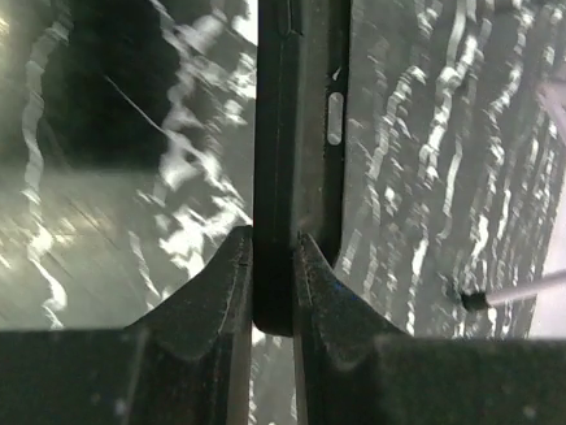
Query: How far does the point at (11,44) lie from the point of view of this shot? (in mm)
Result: I'd estimate 148 mm.
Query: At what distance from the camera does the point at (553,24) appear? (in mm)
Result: Maybe 485 mm.
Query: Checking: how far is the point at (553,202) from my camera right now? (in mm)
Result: 658 mm or so.
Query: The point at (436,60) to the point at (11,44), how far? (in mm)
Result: About 270 mm.
